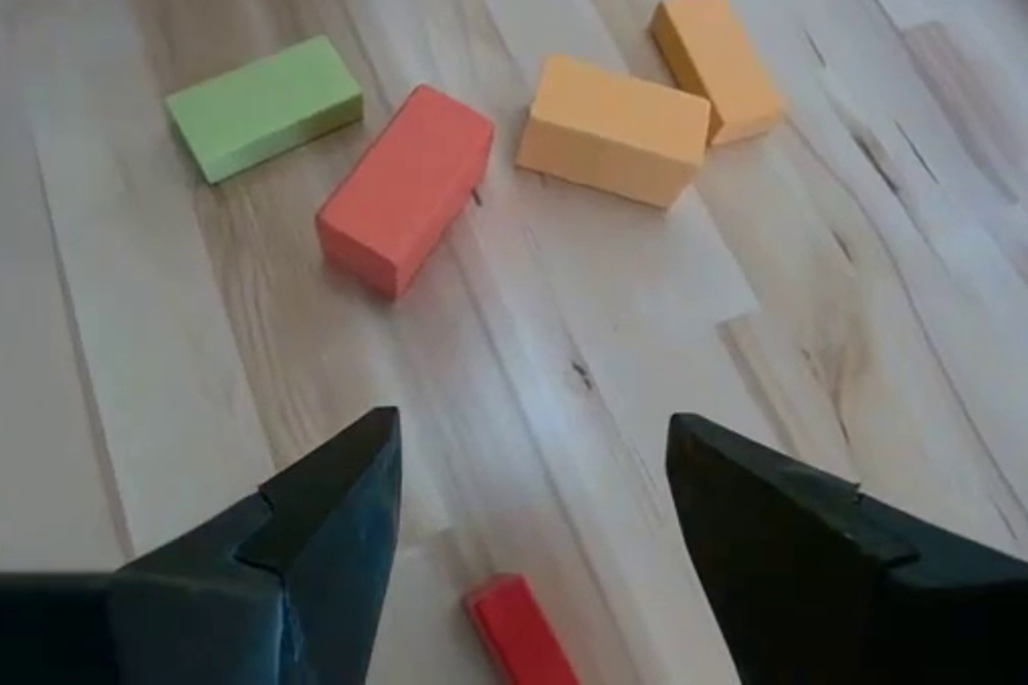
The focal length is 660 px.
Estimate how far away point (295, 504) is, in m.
0.071
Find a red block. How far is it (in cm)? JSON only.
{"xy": [503, 607], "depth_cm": 16.6}
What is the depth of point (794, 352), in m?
0.231
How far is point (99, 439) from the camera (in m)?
0.195
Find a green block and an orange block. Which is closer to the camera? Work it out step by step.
Green block: at (271, 106), depth ≈ 22.2 cm
Orange block: at (386, 213), depth ≈ 19.8 cm
Depths: 19.8 < 22.2
Answer: orange block
